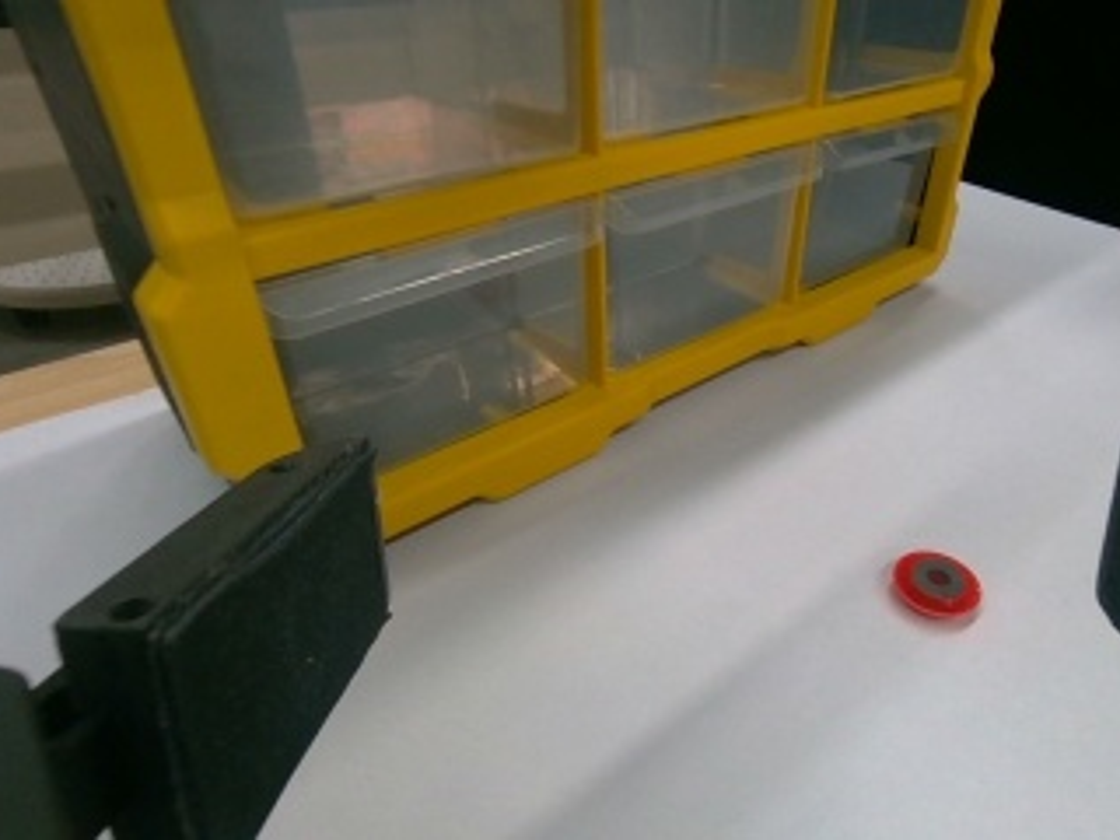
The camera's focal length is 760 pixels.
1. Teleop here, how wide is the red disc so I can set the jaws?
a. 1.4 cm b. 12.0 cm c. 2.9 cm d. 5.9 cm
c
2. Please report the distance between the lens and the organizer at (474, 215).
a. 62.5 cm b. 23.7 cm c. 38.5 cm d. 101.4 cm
b
